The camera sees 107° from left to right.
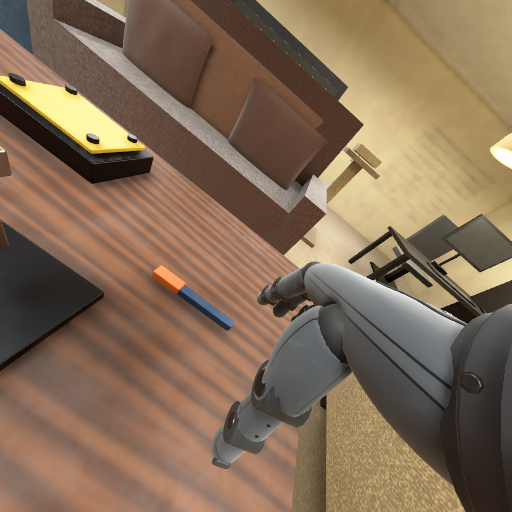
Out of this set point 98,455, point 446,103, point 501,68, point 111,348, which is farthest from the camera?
point 446,103

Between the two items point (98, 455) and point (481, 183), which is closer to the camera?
point (98, 455)

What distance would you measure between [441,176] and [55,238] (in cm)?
563.6

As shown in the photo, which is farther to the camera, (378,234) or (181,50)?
(378,234)

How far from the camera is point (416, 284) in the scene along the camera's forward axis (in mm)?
4209

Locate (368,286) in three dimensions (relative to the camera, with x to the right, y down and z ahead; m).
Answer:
(0.047, 0.013, 0.079)

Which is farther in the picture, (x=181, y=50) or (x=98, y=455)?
(x=181, y=50)

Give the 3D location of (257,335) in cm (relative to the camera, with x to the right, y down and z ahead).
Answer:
(0.2, 13.3, 31.6)

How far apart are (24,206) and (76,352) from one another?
0.675 ft

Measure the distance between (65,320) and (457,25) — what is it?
4.762 m

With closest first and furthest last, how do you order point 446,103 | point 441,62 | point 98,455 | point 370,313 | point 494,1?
point 370,313 < point 98,455 < point 494,1 < point 441,62 < point 446,103

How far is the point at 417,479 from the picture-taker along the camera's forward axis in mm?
559

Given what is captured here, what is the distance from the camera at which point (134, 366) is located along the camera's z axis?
0.205 m

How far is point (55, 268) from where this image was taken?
0.209 metres

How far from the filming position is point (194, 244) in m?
0.365

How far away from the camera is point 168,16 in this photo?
1.196m

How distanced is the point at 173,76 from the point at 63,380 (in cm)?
185.1

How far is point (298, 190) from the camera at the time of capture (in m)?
1.758

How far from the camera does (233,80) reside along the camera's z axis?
1312 millimetres

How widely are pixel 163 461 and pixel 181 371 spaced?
7.3 centimetres

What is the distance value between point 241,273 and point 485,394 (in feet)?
1.178

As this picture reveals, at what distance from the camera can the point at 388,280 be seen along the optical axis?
11.314ft

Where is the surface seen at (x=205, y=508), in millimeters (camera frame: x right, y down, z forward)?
(-46, 229, 172)
